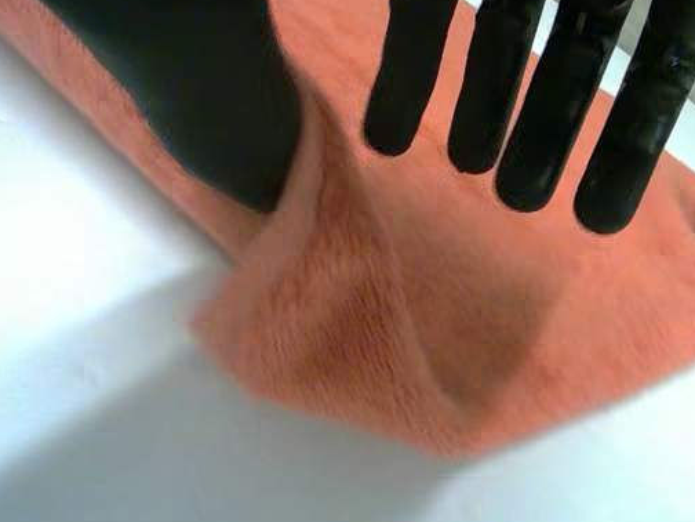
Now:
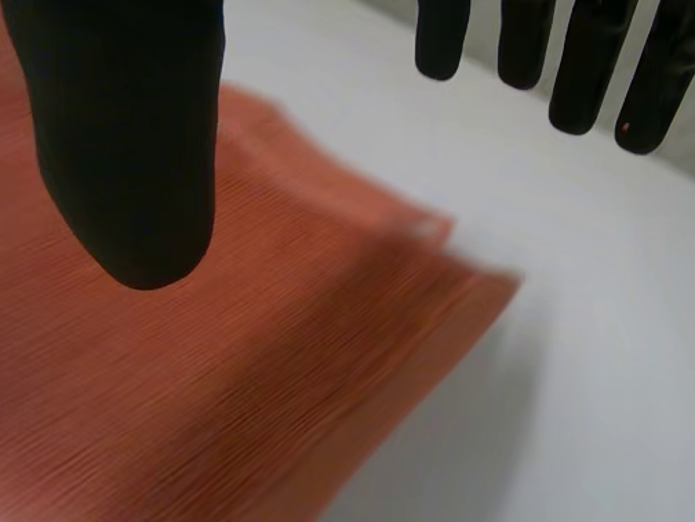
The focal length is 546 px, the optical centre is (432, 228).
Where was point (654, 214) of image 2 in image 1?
out of view
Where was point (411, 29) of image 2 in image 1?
hidden
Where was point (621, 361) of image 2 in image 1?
out of view
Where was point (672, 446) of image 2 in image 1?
out of view
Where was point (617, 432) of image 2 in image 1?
out of view
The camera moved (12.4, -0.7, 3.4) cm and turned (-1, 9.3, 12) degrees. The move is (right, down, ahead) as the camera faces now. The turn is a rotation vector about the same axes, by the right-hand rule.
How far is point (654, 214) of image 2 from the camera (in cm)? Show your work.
Same point in image 1: out of view, so can't triangulate
Depth by eye ≈ 47.2 cm
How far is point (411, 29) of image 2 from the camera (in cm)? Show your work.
Same point in image 1: hidden, so can't triangulate
Depth by eye ≈ 62.0 cm
